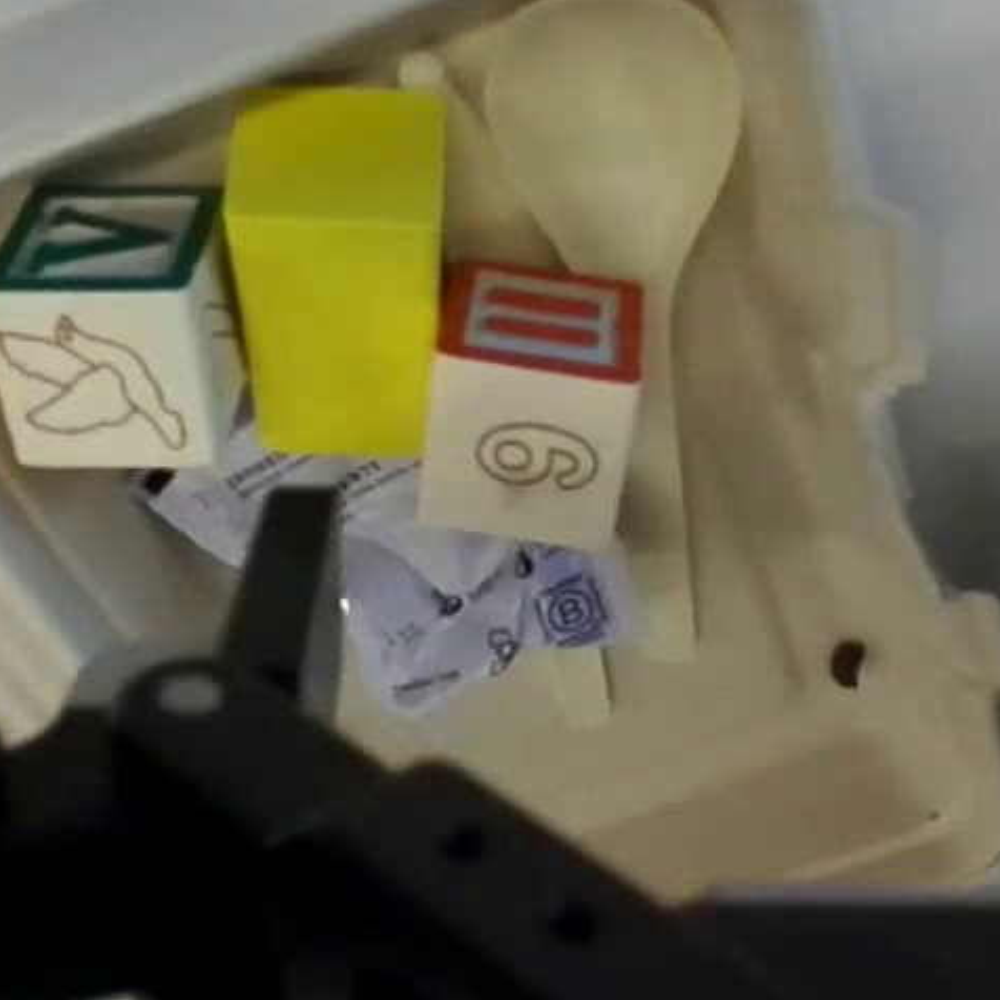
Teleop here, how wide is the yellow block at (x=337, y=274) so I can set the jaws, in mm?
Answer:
29 mm.
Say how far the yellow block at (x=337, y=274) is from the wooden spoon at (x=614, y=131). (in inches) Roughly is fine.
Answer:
2 in.
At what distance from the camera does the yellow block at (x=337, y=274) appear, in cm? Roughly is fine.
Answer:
22 cm.
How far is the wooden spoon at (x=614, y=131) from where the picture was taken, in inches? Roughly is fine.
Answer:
9 in.
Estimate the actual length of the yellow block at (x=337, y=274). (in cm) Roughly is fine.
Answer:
6 cm.
